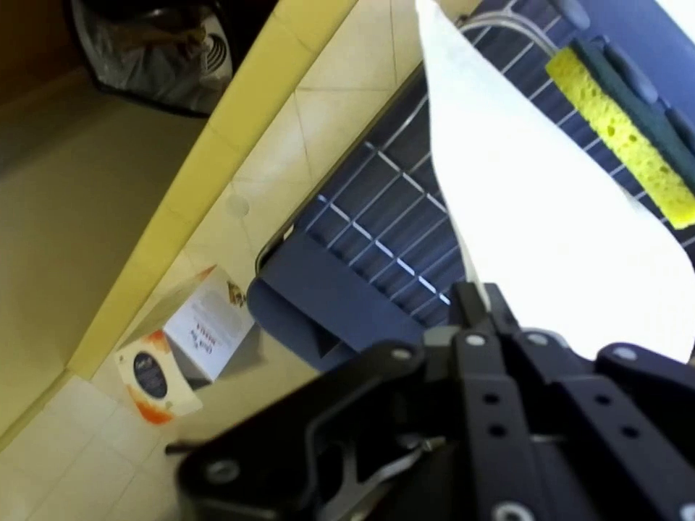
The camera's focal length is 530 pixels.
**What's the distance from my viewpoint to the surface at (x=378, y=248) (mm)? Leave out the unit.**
521

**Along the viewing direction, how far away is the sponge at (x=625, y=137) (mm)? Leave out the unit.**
271

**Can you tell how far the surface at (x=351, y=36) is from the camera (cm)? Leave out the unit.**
48.3

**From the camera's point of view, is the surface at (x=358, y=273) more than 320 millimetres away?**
yes

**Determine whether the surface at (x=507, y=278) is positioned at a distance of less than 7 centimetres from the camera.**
no

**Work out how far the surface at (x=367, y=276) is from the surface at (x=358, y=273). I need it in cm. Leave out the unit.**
1.0

